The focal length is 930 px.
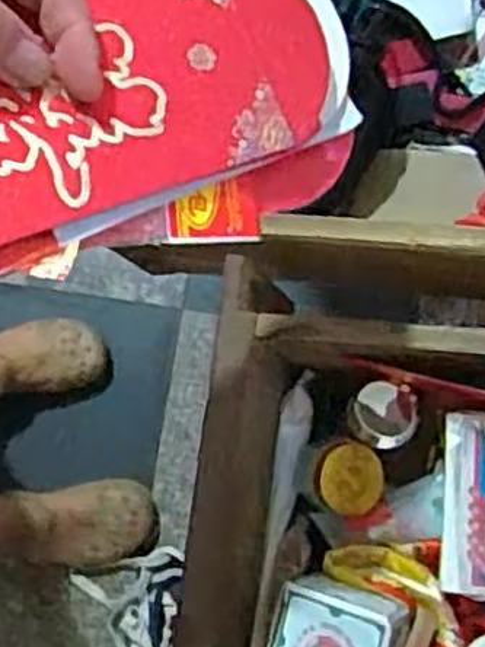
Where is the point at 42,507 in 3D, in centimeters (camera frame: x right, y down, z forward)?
(-23.6, 21.7, 111.1)

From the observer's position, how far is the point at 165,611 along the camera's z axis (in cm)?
114.1

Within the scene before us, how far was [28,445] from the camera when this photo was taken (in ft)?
4.022

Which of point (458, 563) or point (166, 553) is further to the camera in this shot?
point (166, 553)

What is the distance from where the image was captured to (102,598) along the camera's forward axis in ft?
3.769

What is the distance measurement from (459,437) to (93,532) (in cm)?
71.5

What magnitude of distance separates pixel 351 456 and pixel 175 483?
0.700 meters

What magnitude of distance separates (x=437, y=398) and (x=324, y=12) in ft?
0.779

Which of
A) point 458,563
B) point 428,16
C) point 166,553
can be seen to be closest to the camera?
point 458,563

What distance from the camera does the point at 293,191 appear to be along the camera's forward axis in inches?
13.78

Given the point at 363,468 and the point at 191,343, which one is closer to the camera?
the point at 363,468

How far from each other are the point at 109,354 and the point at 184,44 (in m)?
0.890

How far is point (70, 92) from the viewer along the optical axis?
323mm

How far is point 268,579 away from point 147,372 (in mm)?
724

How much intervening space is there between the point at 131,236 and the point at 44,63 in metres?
0.066

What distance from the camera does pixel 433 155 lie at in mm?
574

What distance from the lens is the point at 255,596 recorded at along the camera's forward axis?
51.4 centimetres

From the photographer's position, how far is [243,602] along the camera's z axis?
1.677 feet

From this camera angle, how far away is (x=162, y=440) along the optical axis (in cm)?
120.0

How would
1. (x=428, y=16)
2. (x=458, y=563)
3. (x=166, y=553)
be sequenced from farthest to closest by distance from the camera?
(x=166, y=553) → (x=428, y=16) → (x=458, y=563)

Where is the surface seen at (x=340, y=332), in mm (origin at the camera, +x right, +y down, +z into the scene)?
(50, 4, 475)

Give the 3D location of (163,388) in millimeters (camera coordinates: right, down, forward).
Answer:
(-103, 84, 1225)
